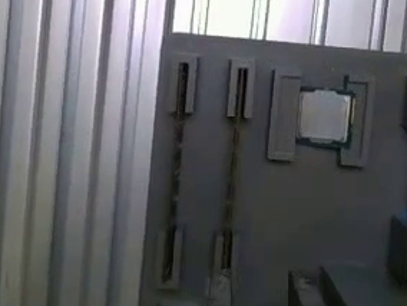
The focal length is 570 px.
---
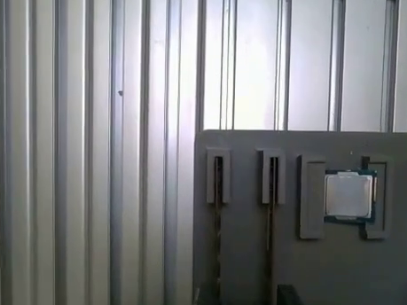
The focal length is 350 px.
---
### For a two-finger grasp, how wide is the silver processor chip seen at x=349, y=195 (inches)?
1.2 inches

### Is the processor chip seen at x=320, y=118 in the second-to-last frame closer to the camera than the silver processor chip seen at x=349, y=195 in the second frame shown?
No

